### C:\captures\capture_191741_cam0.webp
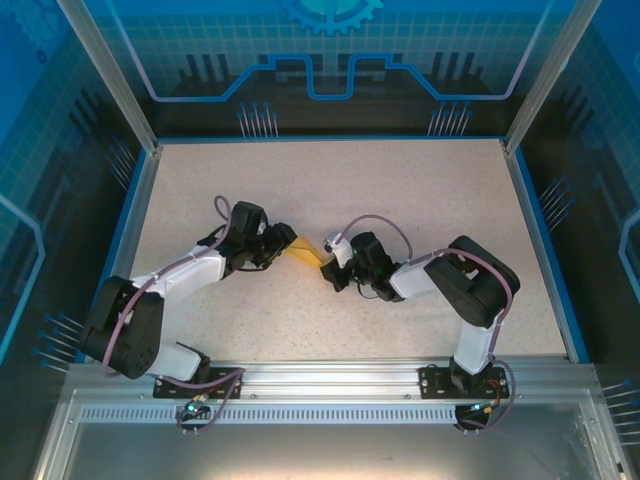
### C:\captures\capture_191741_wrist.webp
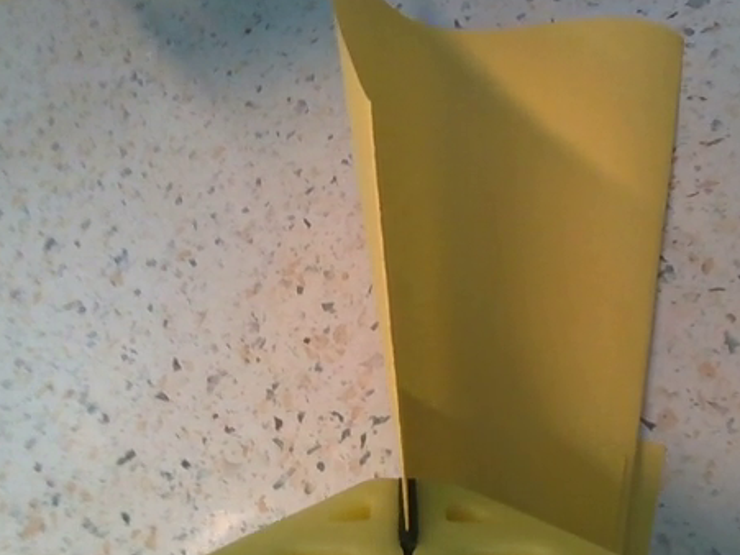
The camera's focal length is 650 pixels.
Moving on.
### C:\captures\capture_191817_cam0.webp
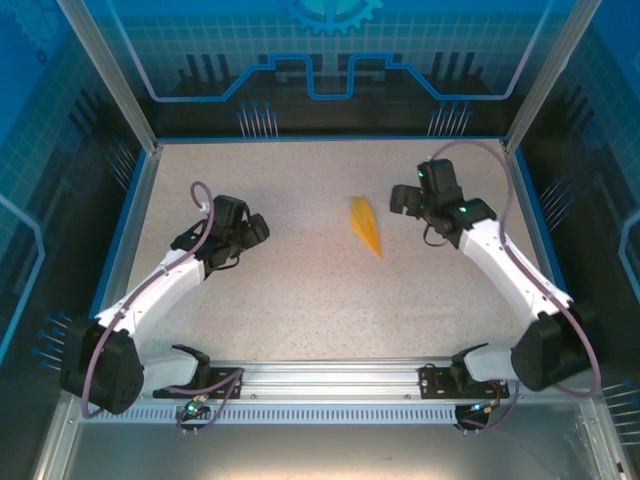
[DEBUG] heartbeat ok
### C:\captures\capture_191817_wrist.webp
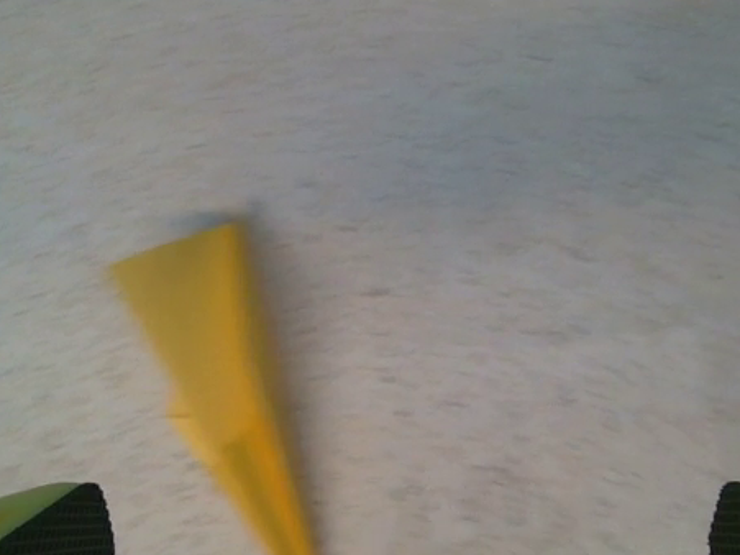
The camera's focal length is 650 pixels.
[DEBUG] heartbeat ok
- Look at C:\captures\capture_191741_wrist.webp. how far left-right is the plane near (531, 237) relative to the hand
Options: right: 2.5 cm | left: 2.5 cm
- right: 2.5 cm
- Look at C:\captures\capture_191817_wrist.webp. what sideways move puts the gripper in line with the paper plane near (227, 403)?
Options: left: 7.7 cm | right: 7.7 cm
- left: 7.7 cm
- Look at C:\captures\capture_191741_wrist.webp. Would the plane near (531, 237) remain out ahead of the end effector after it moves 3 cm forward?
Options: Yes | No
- Yes
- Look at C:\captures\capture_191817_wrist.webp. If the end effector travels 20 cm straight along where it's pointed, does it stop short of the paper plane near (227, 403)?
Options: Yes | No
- No
